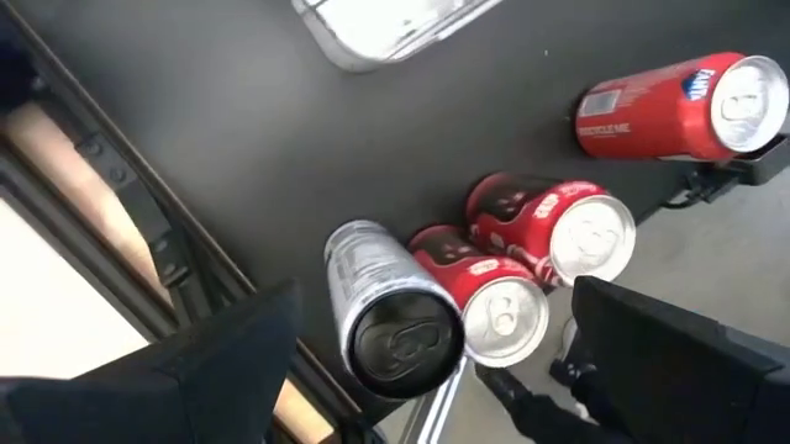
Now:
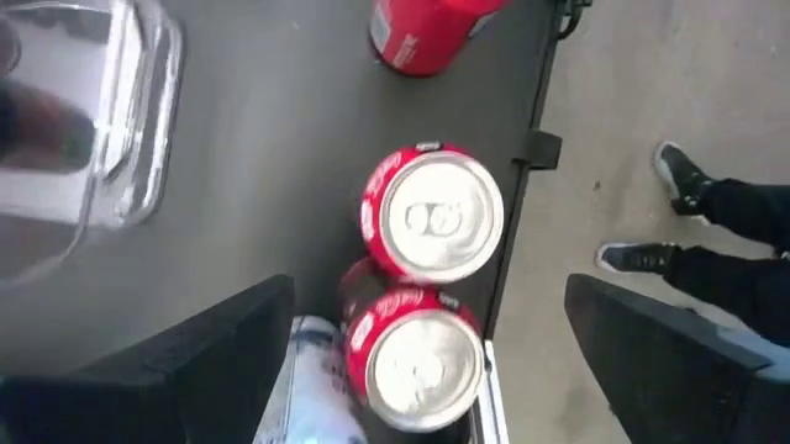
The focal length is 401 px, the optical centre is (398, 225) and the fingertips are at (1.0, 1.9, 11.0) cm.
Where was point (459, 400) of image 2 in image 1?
[516, 353]
